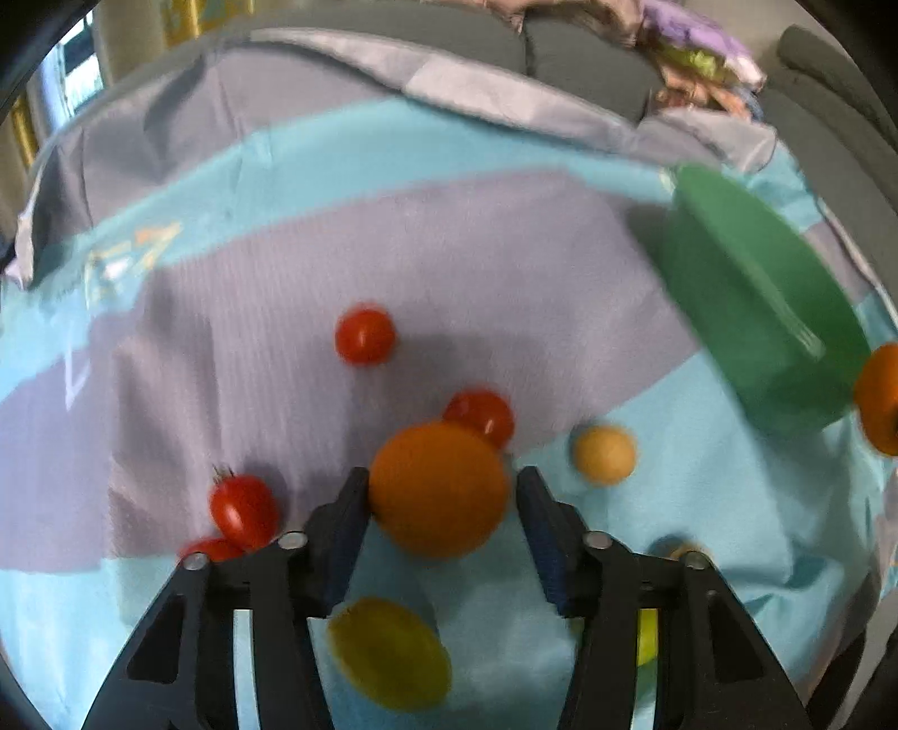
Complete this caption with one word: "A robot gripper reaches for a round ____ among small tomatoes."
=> Orange
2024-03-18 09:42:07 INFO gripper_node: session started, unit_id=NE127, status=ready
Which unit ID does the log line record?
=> The log line records the unit ID NE127.
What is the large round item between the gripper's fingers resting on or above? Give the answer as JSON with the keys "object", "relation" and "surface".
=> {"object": "orange round fruit", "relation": "on or above", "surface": "blue and grey cloth"}
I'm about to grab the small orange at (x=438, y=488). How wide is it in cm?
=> 4.3 cm
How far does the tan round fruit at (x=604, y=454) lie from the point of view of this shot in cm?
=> 12.3 cm
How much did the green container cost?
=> I can't tell from the photo what the green container cost.
